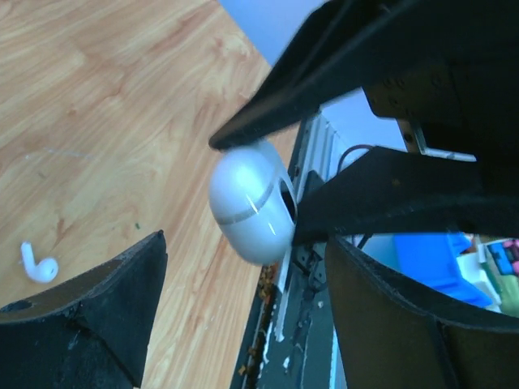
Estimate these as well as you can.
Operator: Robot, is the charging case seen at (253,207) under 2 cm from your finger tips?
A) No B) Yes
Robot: A
